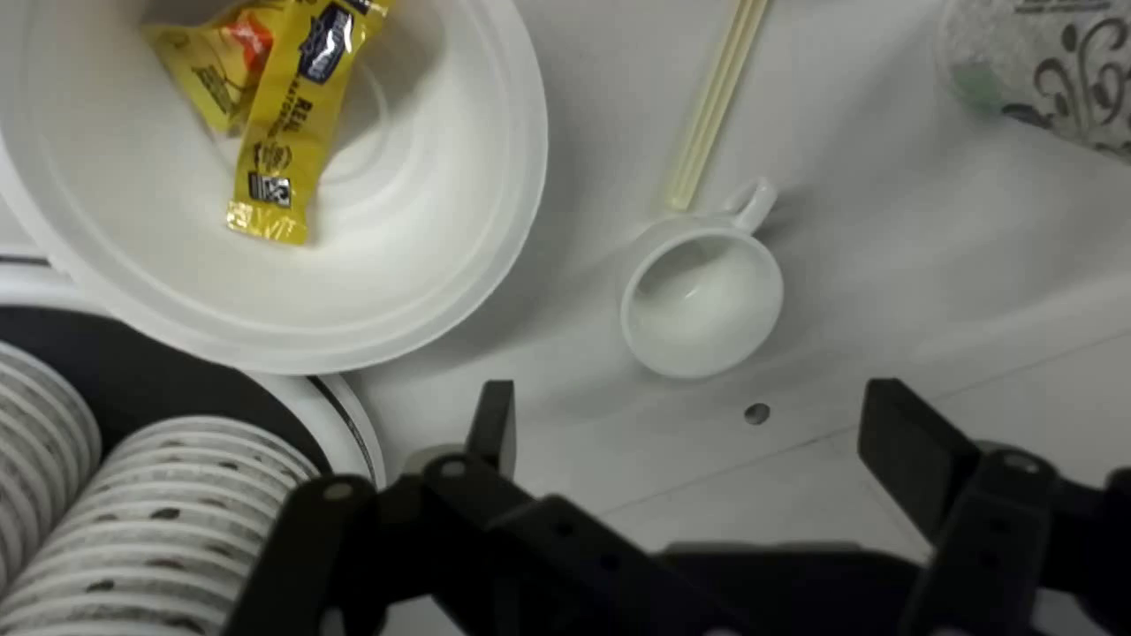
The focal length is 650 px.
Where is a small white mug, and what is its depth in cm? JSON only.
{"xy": [701, 288], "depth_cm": 27.1}
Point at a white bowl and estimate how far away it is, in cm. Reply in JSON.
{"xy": [116, 166], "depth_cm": 20.8}
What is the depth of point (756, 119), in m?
0.259
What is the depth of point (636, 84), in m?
0.246
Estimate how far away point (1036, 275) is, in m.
0.318
